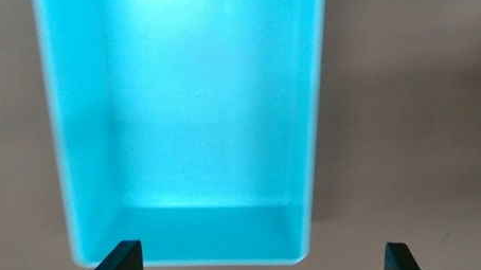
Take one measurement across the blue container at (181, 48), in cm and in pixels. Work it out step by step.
Real span ≈ 24.5 cm
Edge pixels: (48, 101), (317, 101)
Span in the image = 317 − 48 = 269 px
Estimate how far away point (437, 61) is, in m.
0.491
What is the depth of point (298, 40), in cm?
46.5
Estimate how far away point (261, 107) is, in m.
0.491
